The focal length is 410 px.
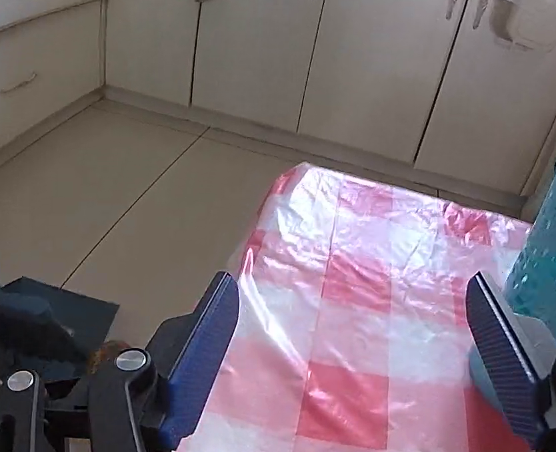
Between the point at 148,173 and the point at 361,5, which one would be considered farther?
the point at 148,173

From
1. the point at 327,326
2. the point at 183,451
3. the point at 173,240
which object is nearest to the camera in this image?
the point at 183,451

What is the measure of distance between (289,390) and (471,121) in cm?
104.8

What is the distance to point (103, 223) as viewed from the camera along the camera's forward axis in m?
0.945

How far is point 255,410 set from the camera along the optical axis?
0.228 metres

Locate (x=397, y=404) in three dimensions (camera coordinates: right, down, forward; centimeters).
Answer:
(7.2, 11.8, 24.1)

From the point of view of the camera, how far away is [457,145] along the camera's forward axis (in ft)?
3.632

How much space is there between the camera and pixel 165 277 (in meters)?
0.859

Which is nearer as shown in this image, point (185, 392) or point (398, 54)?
point (185, 392)

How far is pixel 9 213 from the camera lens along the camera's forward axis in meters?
0.901

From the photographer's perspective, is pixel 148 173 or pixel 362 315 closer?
pixel 362 315

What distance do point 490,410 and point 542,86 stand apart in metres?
1.025

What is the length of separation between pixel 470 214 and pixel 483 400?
230 mm

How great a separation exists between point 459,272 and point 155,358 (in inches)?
12.60

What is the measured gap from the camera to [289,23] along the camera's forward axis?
104.3cm

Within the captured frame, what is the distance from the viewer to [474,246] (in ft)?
1.230

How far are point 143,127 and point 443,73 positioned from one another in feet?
3.130

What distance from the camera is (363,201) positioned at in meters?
0.404

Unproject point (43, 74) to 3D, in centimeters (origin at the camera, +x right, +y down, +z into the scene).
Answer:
(-72.3, -41.2, 102.3)

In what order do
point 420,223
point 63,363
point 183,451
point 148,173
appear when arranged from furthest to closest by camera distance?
point 148,173 > point 63,363 > point 420,223 > point 183,451

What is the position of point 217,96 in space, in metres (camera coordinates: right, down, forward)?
(-0.202, -0.403, 1.254)

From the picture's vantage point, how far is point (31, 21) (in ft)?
2.862

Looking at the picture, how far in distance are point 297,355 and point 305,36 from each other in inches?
39.41
